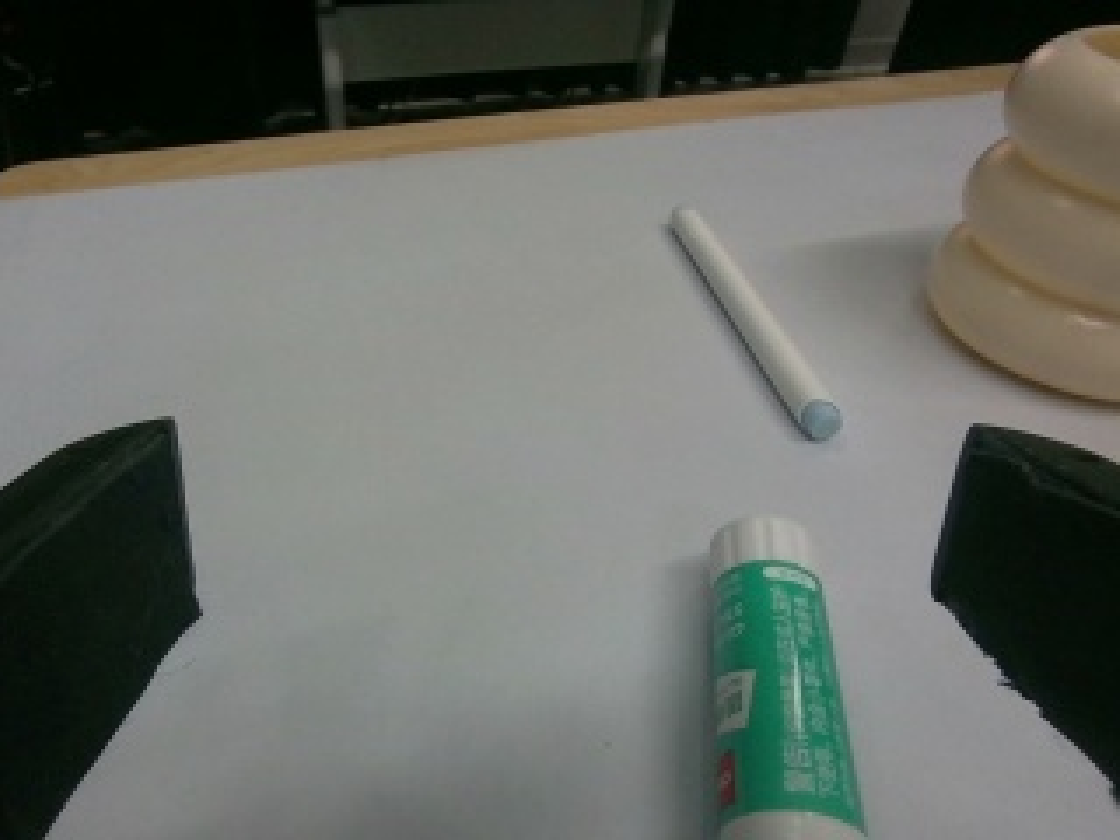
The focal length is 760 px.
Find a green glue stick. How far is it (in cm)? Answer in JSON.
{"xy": [785, 768], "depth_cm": 13.4}
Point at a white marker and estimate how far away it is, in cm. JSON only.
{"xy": [785, 369], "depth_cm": 25.0}
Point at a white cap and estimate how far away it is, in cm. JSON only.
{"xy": [761, 537], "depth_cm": 17.6}
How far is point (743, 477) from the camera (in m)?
0.225
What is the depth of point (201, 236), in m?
0.326
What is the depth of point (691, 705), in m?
0.170
